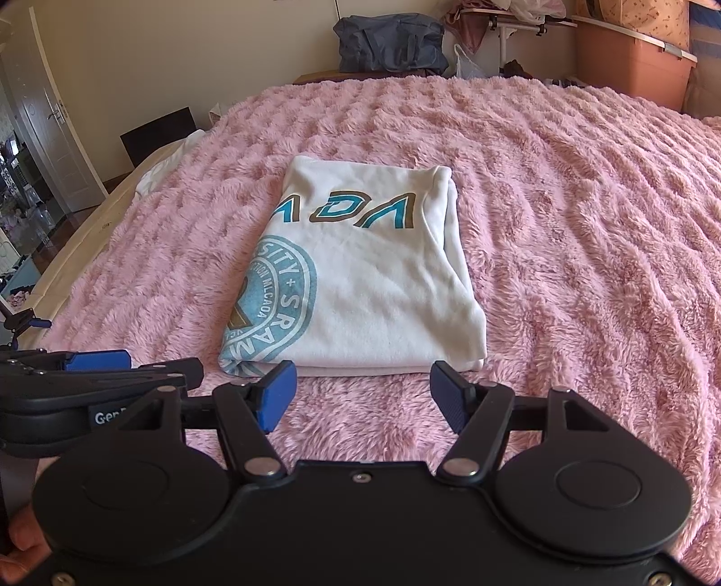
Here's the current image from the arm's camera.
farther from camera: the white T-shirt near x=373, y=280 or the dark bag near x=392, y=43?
The dark bag
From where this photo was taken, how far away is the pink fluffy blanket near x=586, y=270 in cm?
30.6 cm
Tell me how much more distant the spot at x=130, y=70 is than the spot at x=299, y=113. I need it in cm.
76.6 cm
